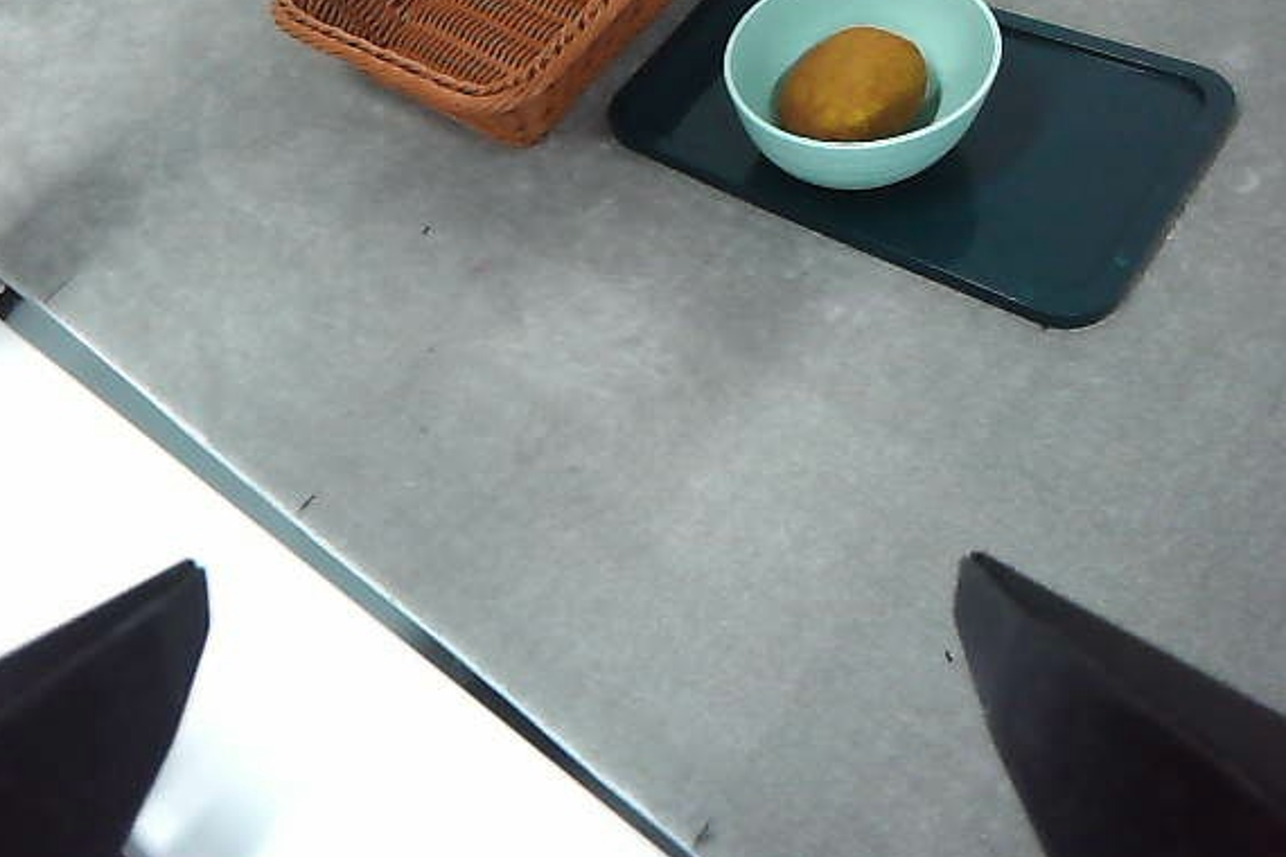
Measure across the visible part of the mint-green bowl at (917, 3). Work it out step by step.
True size ≈ 12.0 cm
Edge pixels: (746, 126), (992, 14)
Size in pixels = √((992 - 746)² + (126 - 14)²) = 270 px
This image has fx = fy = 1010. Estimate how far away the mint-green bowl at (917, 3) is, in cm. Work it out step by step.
Depth = focal length · true size / size in pixels = 1010 · 12.0 / 270 = 44.9 cm
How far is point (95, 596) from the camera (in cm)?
45.0
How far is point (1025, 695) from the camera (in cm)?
10.5
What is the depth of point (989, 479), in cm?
39.8
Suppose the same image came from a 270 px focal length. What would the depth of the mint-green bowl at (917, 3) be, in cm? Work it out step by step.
Depth = focal length · true size / size in pixels = 270 · 12.0 / 270 = 12.0 cm
